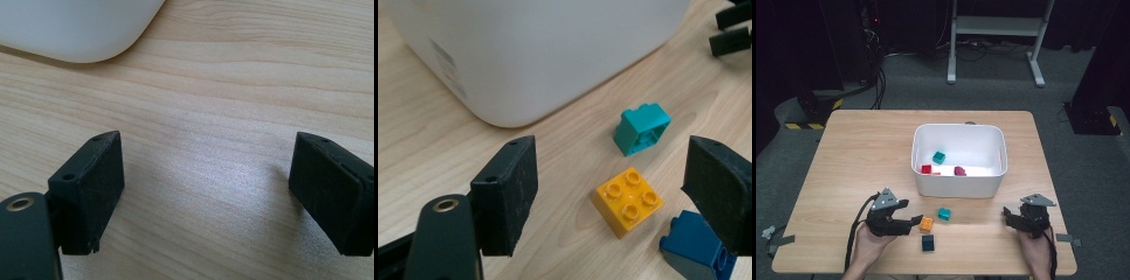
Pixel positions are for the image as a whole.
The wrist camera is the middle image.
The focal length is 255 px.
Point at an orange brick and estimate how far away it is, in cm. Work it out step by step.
Pixel: (627, 200)
Edge pixels: (603, 216), (647, 183)
Size in pixels = sqrt((647 - 603)^2 + (216 - 183)^2) = 55 px
Physical size ≈ 3.5 cm
Distance = focal length * physical size / size in pixels = 255 * 3.5 / 55 = 16.2 cm
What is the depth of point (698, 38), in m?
0.32
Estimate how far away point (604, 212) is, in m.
0.16
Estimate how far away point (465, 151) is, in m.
0.18
